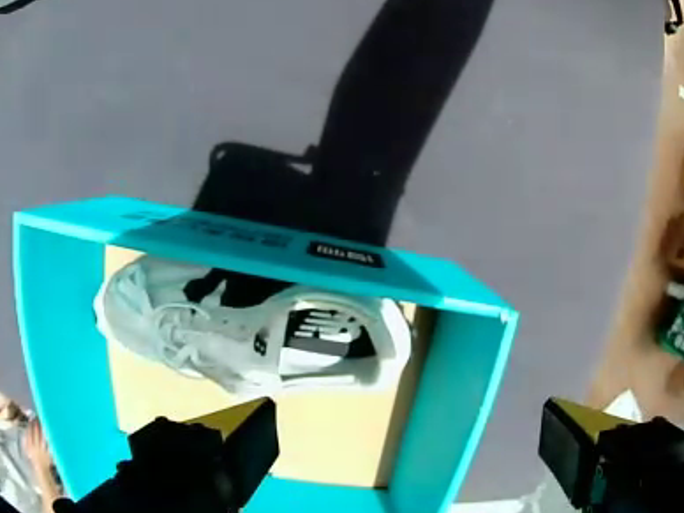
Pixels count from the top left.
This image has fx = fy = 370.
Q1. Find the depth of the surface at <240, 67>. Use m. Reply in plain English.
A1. Along the camera's viewing axis, the surface at <240, 67> is 0.313 metres out.

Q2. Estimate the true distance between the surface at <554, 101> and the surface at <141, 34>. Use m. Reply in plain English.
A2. Between the surface at <554, 101> and the surface at <141, 34>, the distance is 0.441 metres.

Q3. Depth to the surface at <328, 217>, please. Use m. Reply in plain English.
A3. The camera is separated from the surface at <328, 217> by 0.341 metres.

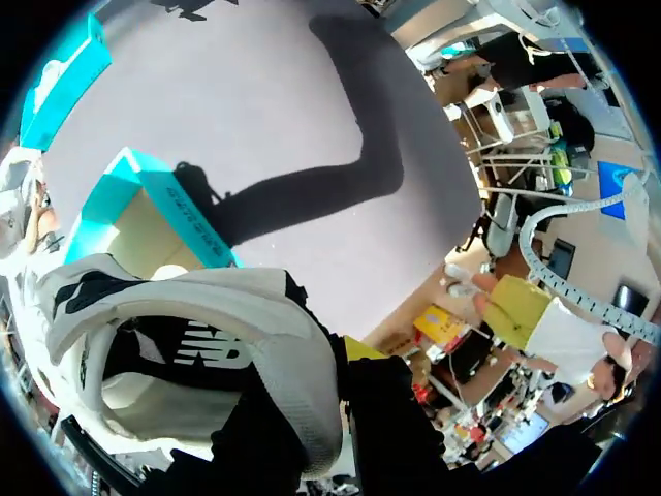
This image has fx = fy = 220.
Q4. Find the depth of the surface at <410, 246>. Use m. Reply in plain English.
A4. Along the camera's viewing axis, the surface at <410, 246> is 0.507 metres out.

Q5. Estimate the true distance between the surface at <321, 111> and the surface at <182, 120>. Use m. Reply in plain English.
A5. Between the surface at <321, 111> and the surface at <182, 120>, the distance is 0.277 metres.

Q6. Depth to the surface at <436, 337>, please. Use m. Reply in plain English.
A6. The camera is separated from the surface at <436, 337> by 1.391 metres.

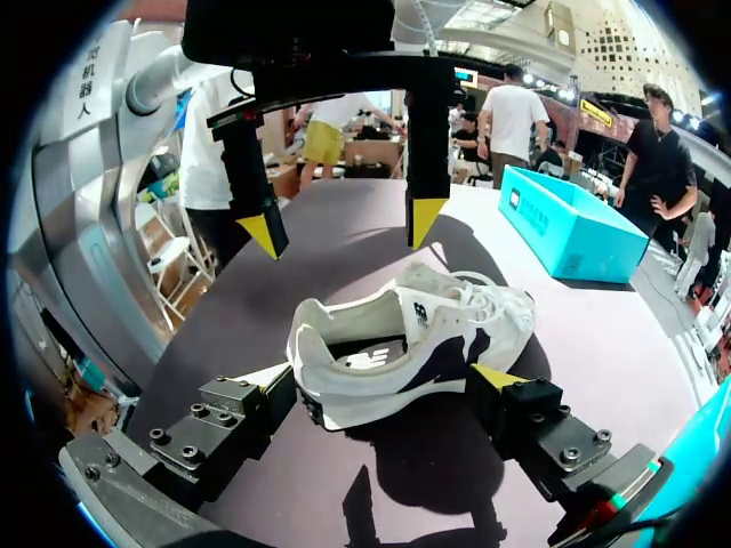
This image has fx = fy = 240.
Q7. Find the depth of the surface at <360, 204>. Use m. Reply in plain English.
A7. Along the camera's viewing axis, the surface at <360, 204> is 0.645 metres out.

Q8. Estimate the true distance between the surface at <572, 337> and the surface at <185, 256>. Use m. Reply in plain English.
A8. Between the surface at <572, 337> and the surface at <185, 256>, the distance is 2.160 metres.

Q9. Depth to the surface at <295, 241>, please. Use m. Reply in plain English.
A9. The camera is separated from the surface at <295, 241> by 0.478 metres.

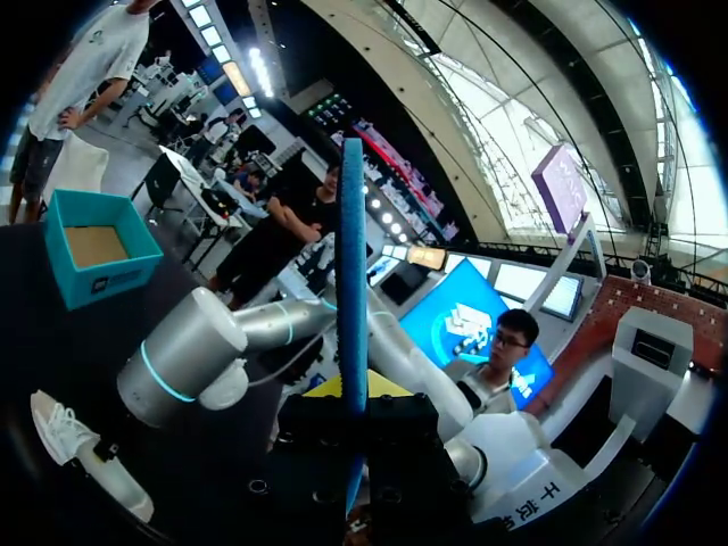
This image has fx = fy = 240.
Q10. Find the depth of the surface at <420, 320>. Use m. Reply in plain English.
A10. Along the camera's viewing axis, the surface at <420, 320> is 1.303 metres out.

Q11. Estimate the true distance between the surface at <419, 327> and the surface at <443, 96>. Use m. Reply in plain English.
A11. Between the surface at <419, 327> and the surface at <443, 96>, the distance is 5.698 metres.

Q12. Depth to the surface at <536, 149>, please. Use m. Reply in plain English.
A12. The camera is separated from the surface at <536, 149> by 3.222 metres.

